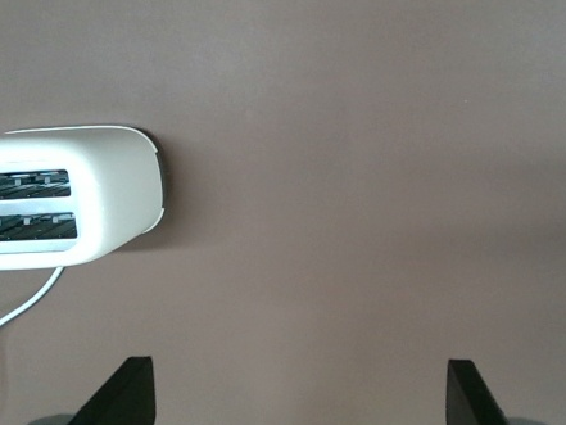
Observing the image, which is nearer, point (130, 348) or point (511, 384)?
point (511, 384)

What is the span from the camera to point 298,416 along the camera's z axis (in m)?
0.695

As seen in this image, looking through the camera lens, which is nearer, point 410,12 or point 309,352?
point 410,12

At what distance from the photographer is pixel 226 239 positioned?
651mm

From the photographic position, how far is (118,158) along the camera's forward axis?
536 mm

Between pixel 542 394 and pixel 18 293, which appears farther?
pixel 18 293

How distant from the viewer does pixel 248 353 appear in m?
0.683

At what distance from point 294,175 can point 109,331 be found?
13.18 inches

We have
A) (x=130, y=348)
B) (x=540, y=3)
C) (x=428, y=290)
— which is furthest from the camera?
(x=130, y=348)

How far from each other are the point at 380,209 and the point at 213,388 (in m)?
0.338

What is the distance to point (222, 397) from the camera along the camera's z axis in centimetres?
70.3

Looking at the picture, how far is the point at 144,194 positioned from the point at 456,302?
0.407 meters

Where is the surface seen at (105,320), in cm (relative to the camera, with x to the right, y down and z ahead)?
(-23.8, 14.6, 70.0)

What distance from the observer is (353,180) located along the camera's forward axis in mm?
613

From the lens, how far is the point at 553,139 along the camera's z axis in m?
0.568

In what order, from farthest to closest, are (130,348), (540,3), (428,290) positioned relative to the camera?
(130,348), (428,290), (540,3)

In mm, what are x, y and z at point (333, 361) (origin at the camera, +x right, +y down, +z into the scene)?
(68, 200, 669)

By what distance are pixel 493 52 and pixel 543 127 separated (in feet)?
0.359

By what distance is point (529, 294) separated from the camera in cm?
61.4

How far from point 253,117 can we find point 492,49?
0.295 metres

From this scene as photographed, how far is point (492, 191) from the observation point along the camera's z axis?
59.2cm

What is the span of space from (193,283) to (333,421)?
0.272 meters

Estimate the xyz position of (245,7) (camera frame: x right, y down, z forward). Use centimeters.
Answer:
(-4.3, -24.2, 58.5)
